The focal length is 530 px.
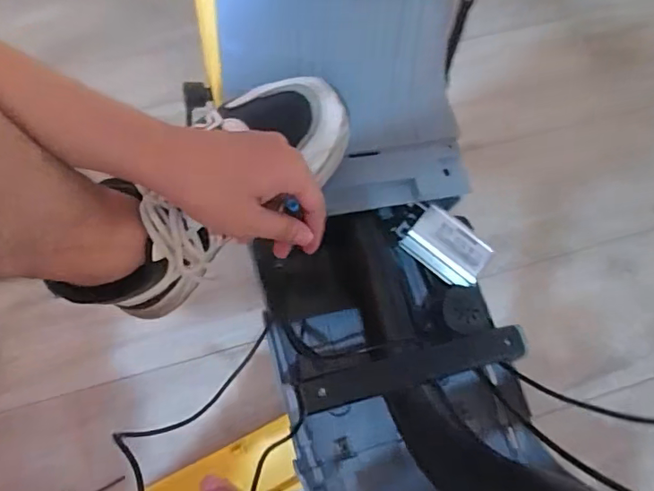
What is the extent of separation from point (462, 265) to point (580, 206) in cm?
37.4

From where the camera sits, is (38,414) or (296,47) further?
(38,414)

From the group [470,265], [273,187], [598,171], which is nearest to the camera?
[273,187]

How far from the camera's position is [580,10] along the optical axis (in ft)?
2.970

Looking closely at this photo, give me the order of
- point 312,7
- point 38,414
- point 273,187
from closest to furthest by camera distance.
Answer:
1. point 273,187
2. point 312,7
3. point 38,414

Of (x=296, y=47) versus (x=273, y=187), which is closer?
(x=273, y=187)

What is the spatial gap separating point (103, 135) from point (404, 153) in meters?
0.296

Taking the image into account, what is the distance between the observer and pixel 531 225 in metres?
0.775

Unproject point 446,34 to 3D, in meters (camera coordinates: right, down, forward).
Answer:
(0.119, -0.209, 0.521)

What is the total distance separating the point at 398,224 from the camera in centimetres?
56.0

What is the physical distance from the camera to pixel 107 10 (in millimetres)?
838

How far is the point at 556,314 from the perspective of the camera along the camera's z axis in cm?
73.4

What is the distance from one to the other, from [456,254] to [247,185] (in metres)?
0.257

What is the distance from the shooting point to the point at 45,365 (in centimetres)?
68.7

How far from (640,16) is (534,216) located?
426mm

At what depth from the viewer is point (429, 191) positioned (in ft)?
1.718

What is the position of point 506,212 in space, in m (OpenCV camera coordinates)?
(0.264, -0.048, 0.773)

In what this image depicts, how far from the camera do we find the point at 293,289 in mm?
520

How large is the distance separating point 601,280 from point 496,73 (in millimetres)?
368

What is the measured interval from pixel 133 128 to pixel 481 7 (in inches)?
30.69

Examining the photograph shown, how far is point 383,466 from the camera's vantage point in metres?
0.499

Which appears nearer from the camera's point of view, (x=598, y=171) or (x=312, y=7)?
(x=312, y=7)

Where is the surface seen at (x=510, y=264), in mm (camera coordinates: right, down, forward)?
(262, 28, 750)
